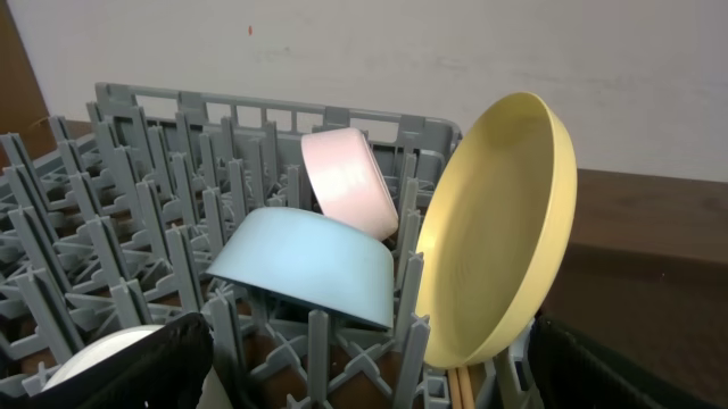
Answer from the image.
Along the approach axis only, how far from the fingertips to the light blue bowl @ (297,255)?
~8.8 cm.
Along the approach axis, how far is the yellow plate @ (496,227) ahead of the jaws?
~15.2 cm.
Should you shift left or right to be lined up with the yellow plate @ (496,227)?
Right.
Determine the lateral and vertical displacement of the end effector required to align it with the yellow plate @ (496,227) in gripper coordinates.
Right: 9.0 cm, down: 5.4 cm.
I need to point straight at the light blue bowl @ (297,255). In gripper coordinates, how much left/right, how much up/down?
Left: 3.5 cm, down: 3.4 cm.
